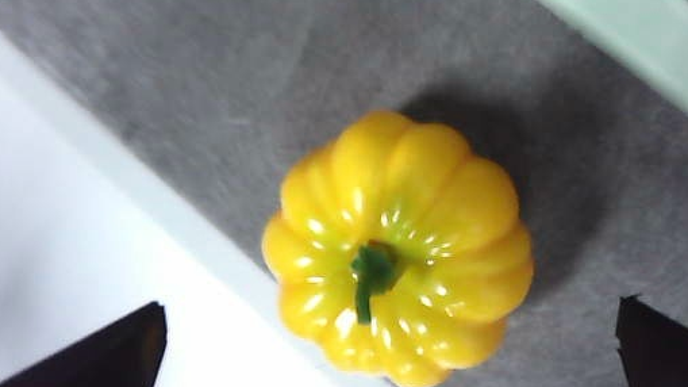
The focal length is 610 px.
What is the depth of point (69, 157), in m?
0.265
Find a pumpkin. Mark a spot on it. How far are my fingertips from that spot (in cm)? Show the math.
Where the fingertips would meet: at (395, 320), depth ≈ 12.3 cm
Pumpkin: at (396, 249), depth ≈ 17.0 cm
Forward = object depth - fingertip depth = 17.0 - 12.3 = 4.7 cm
Right of the fingertips ≈ 0.1 cm
Down from the fingertips ≈ -0.9 cm
Straight-line distance = √(forward² + right² + down²) = √(4.7² + 0.1² + (-0.9)²) = 4.8 cm
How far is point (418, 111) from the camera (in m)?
0.214
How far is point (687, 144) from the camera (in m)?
0.189
